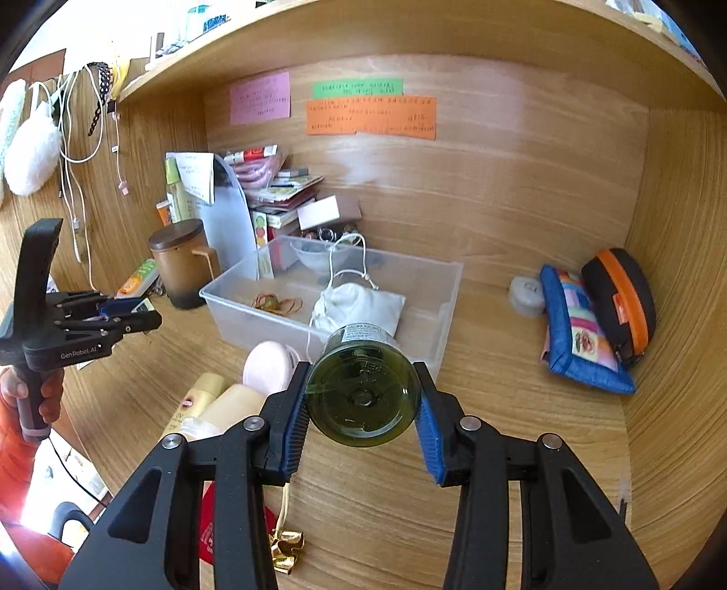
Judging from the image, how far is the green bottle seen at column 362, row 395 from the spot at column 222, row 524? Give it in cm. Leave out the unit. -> 6.5
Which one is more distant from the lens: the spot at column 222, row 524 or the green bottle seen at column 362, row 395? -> green bottle seen at column 362, row 395
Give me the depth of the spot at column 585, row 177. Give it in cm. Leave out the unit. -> 26.1
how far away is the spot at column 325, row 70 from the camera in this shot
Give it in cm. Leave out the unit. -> 31.9
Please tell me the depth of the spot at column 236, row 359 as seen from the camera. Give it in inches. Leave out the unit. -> 11.7
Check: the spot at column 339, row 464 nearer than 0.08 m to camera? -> No
